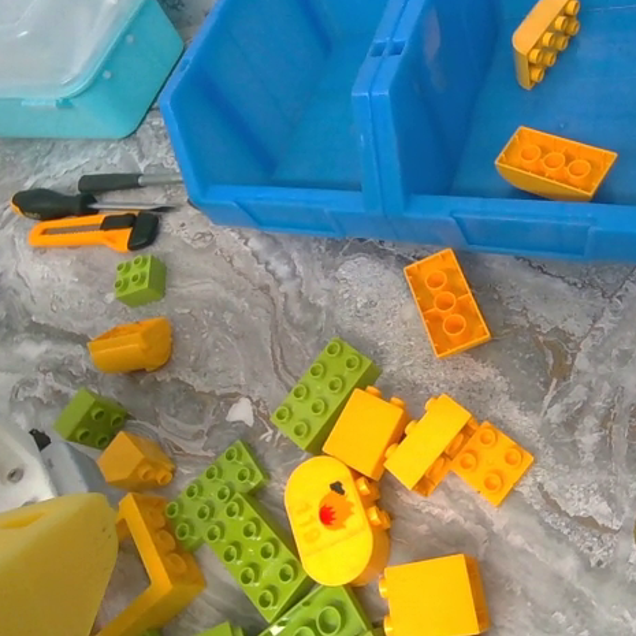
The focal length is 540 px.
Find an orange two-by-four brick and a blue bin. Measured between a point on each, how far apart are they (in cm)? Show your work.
Orange two-by-four brick: at (452, 316), depth ≈ 30.3 cm
Blue bin: at (333, 108), depth ≈ 44.5 cm
Offset across the image ≈ 18.9 cm
Depth offset = 44.5 - 30.3 = 14.2 cm
Straight-line distance = √(offset across the image² + depth offset²) = √(18.9² + 14.2²) = 23.6 cm
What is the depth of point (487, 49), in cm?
39.4
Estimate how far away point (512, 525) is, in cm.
26.5
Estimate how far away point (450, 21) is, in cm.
32.9
